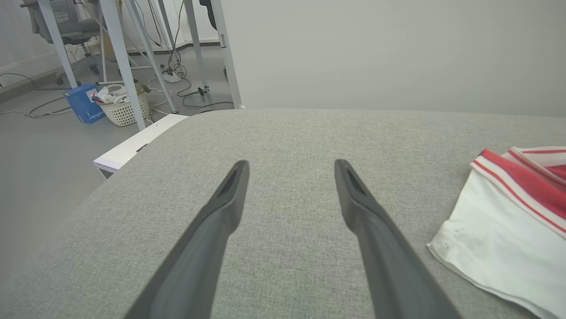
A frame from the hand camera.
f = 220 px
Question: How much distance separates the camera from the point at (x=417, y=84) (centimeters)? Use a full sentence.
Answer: The distance between the lens and the point at (x=417, y=84) is 53.6 cm.

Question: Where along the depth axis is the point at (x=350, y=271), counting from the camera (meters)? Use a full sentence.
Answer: The point at (x=350, y=271) lies at roughly 0.163 m from the camera.

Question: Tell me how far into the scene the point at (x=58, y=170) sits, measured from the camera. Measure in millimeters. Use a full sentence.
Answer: The range from the camera to the point at (x=58, y=170) is 951 mm.

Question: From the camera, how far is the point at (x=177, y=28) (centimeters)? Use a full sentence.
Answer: The point at (x=177, y=28) lies at roughly 247.7 cm from the camera.

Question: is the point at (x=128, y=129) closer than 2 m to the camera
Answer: Yes.

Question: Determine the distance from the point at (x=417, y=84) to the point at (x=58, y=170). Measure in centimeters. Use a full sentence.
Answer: The distance separating the point at (x=417, y=84) and the point at (x=58, y=170) is roughly 146.1 cm.

